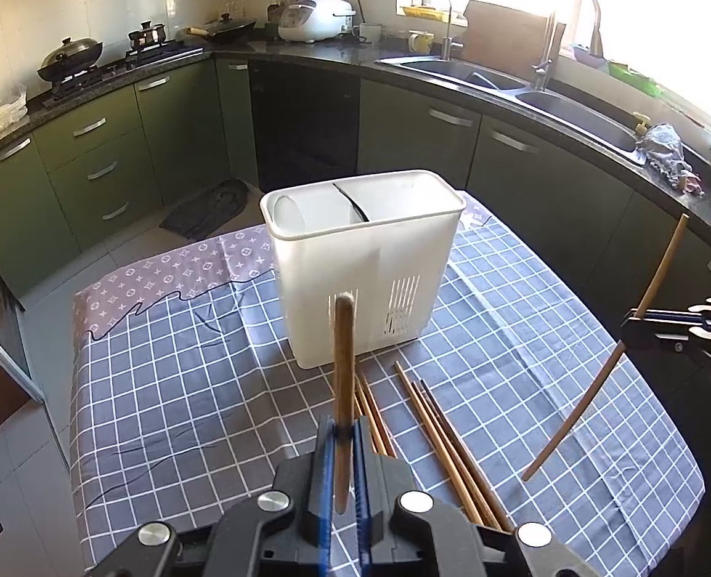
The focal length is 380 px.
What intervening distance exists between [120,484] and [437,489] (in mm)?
272

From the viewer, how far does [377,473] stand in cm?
8.7

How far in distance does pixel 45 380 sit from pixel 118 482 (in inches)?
49.80

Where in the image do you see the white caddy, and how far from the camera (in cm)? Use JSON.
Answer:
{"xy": [363, 265], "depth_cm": 27.2}

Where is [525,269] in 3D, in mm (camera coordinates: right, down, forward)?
(226, -30, 471)

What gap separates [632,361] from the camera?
2.648 feet

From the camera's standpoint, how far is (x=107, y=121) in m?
1.218

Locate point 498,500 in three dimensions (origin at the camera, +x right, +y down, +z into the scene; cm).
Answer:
(12.1, 17.0, 26.0)

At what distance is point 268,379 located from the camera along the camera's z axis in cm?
33.6

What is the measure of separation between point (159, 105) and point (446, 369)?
1645mm

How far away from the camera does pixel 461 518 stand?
0.069m

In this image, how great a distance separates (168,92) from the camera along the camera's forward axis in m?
1.361

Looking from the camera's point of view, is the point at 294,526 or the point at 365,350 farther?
the point at 365,350

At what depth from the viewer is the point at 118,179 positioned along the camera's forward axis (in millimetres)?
1412

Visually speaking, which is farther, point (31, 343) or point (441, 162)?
point (31, 343)

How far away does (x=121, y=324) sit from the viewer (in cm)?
37.6

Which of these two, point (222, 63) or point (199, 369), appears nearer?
point (199, 369)

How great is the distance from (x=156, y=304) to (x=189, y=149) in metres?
1.521
